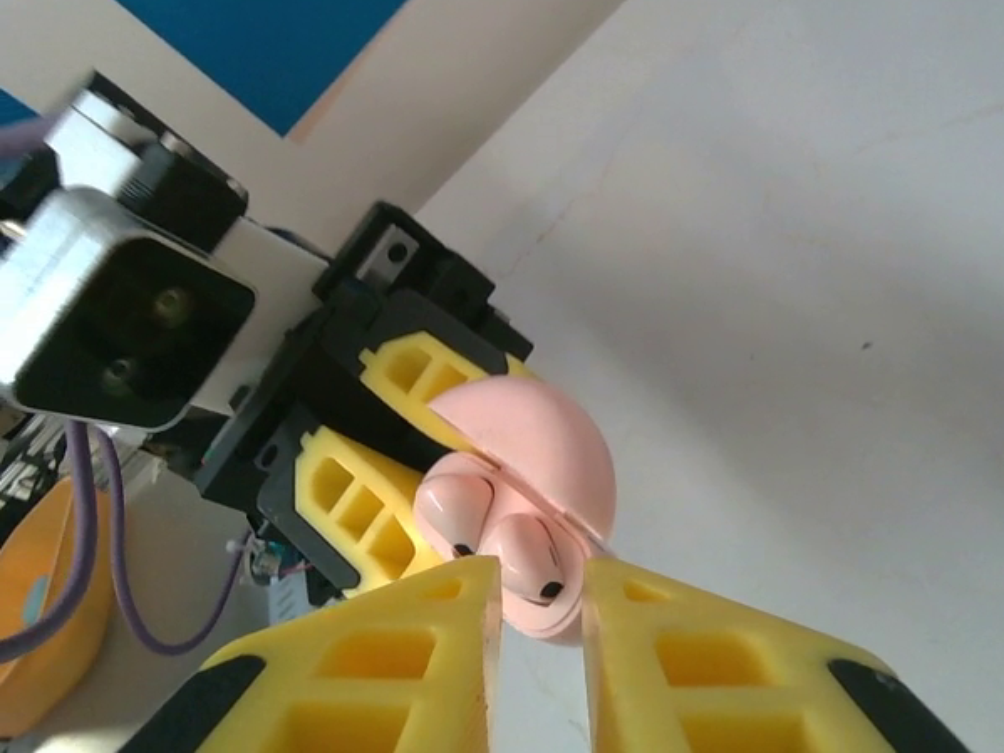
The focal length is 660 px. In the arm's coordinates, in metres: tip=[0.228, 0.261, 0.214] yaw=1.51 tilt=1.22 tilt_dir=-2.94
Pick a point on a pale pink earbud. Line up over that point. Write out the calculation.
Pale pink earbud: pixel (523, 544)
Spot straight below the gripper: (892, 751)
Gap right in the picture ≈ -0.012 m
Gap up in the picture ≈ 0.012 m
Picture right, in the arm's axes = (cos(yaw), sin(yaw)) = (cos(1.51), sin(1.51)) = (0.061, 0.998)
Picture up, in the arm's axes = (-sin(yaw), cos(yaw)) = (-0.998, 0.061)
Move = gap right × picture right + gap up × picture up = -0.012 × (0.061, 0.998) + 0.012 × (-0.998, 0.061) = (-0.013, -0.011) m
New position = tip + move = (0.228, 0.261) + (-0.013, -0.011) = (0.215, 0.250) m
Distance to move = √((-0.013)² + (-0.011)²) = 0.017 m
Lined up to begin with (within 0.02 m)? 0.017 < 0.02, so yes
